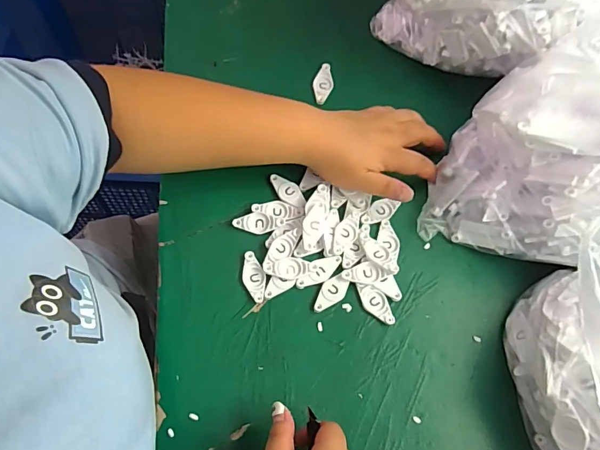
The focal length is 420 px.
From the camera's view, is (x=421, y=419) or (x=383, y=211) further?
(x=383, y=211)

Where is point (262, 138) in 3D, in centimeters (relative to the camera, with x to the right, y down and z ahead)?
(-3.8, -8.2, 41.9)

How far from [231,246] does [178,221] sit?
0.066 m

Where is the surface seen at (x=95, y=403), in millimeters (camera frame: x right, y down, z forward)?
(-119, 104, 223)

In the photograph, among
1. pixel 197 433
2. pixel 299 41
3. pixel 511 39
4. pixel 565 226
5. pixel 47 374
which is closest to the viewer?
pixel 47 374

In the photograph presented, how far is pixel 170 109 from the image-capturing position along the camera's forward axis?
390 mm

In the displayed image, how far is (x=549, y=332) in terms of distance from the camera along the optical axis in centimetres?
37.1

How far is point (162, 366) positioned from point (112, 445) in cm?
15.7

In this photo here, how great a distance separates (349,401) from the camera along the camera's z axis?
38.5cm

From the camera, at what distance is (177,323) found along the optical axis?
1.329ft

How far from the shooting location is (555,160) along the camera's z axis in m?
0.397

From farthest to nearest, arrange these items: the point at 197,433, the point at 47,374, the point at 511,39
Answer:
the point at 511,39
the point at 197,433
the point at 47,374

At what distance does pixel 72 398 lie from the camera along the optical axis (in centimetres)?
21.4

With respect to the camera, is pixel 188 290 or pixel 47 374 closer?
pixel 47 374

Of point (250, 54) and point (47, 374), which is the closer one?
point (47, 374)

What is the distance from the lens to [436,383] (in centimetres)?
40.0

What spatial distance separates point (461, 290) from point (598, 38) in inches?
9.07

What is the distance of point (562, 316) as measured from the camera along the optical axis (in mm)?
374

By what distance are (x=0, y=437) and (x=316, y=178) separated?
14.63 inches

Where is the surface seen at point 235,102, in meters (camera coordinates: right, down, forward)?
(-0.063, -0.114, 0.412)

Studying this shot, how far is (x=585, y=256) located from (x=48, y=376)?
0.319 meters

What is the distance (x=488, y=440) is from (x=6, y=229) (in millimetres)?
422

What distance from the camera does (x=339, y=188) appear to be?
1.544ft
